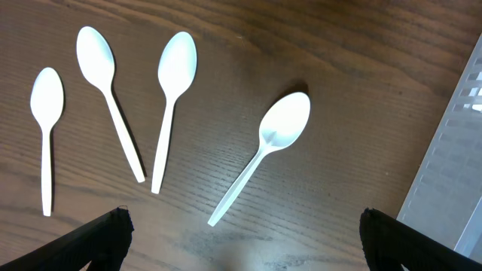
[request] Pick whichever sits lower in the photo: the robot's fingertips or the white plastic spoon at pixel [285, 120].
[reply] The robot's fingertips are lower in the photo.
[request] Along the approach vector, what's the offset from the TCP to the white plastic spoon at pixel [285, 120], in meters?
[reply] Approx. 0.14 meters.
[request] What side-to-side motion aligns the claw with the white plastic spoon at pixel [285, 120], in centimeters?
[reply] Should be 4 centimeters to the right.
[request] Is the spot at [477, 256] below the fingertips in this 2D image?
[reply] Yes.
